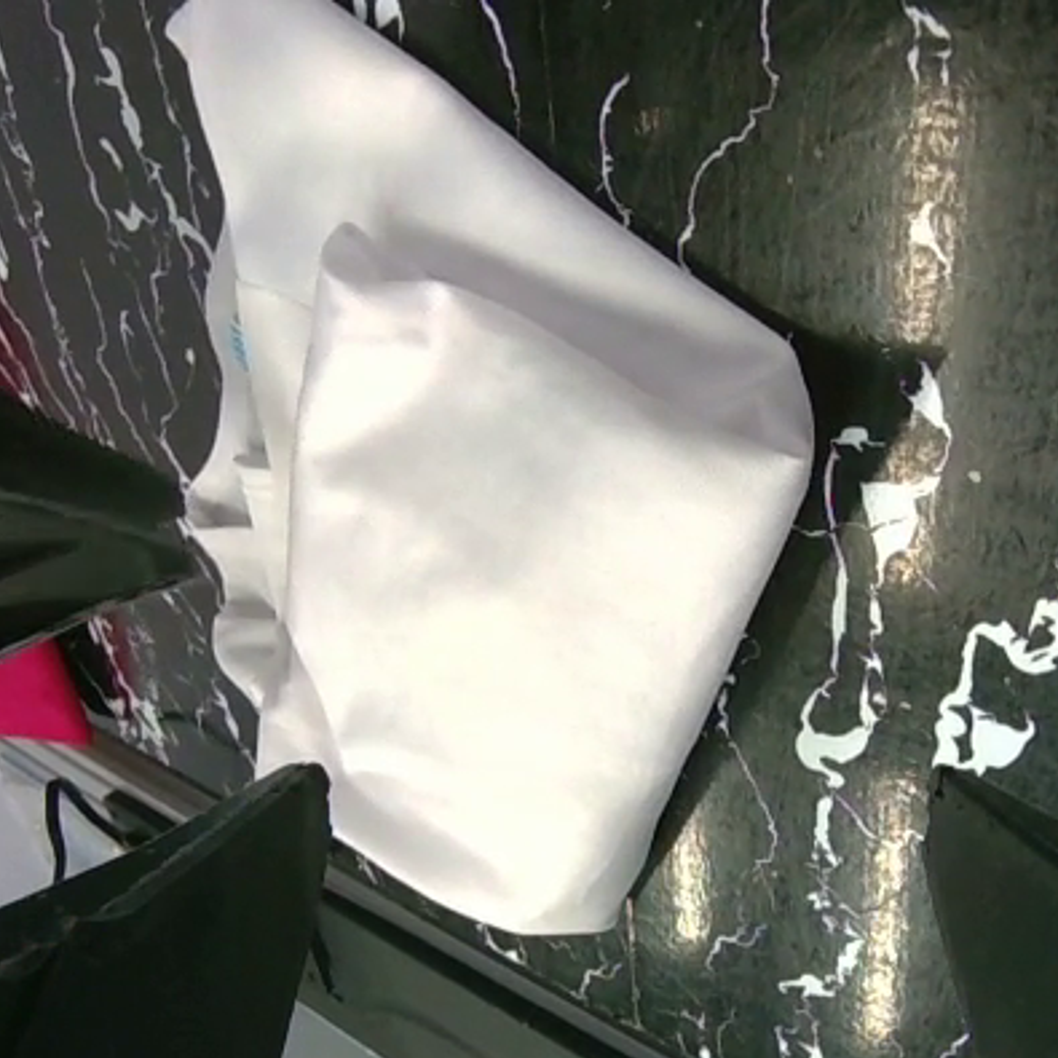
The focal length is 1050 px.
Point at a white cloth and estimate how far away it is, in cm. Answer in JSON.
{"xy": [499, 488], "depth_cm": 25.3}
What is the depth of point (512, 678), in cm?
27.7
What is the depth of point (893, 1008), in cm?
32.7
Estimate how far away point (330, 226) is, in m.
0.280
